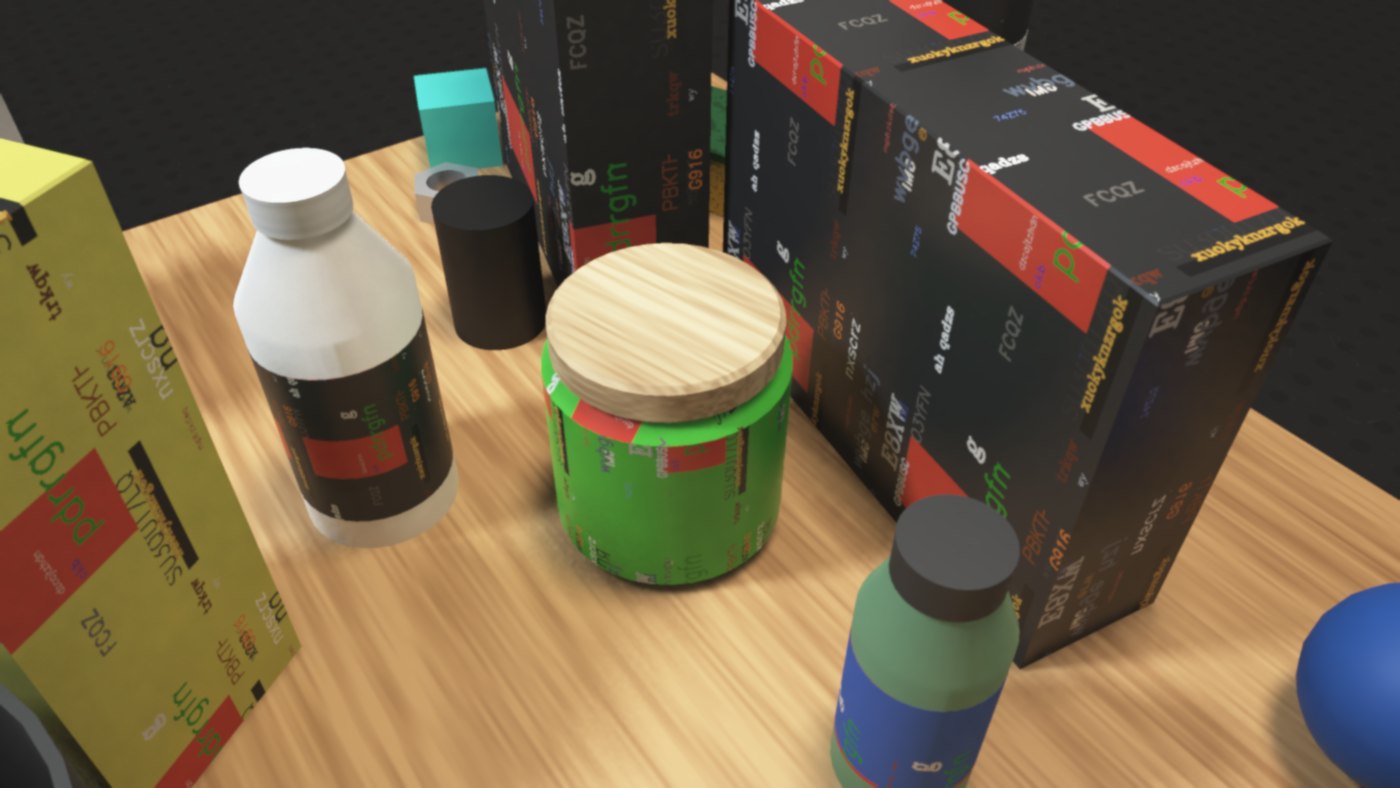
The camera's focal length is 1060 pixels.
depth of the point at (1373, 368)
Report lengths in centimetres.
=> 148.8cm or so.
Distance, the point at (8, 369) to the block at (459, 119) (centimetres)?
=> Just about 36.4cm.
How far apart, point to point, are the point at (1239, 117) and the jar at (667, 410) (centimetres)?
=> Roughly 205.2cm.
Would the point at (1239, 117) be farther from the viewpoint than the jar at (667, 410)? Answer yes or no.
=> yes
What's the distance to the block at (459, 119) from the camera position (centimetres)?
=> The block at (459, 119) sits about 56.2cm away.
What's the distance to the point at (99, 98) from the camera position (centimetres)?
=> Approximately 203.8cm.
I need to know if the bottle at (928, 649) is closer than 63cm to the camera. Answer yes or no.
=> yes
depth of the point at (339, 401)
Report lengths in centimetres.
=> Depth: 34.1cm.
